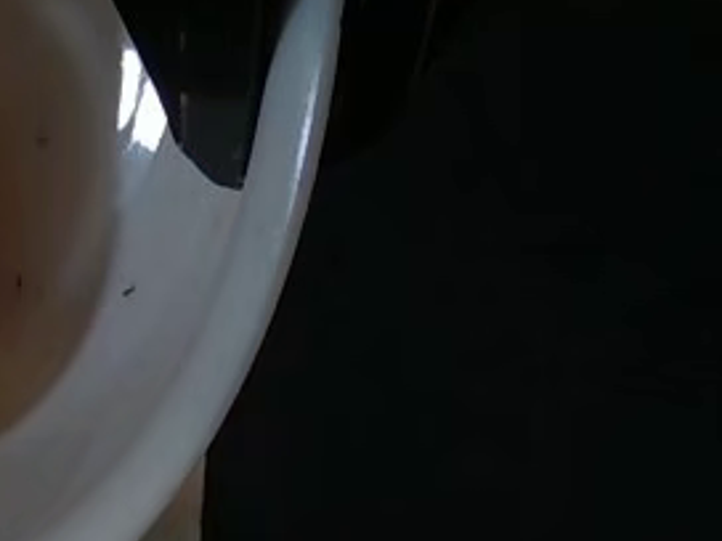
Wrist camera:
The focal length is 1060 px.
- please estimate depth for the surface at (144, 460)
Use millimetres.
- roughly 86 mm
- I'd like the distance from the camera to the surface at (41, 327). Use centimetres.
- roughly 12.2 cm
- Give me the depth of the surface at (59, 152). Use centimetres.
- roughly 12.6 cm
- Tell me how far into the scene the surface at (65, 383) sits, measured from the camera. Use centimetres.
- roughly 11.7 cm
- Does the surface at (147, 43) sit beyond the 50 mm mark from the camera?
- yes
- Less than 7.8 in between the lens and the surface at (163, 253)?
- yes
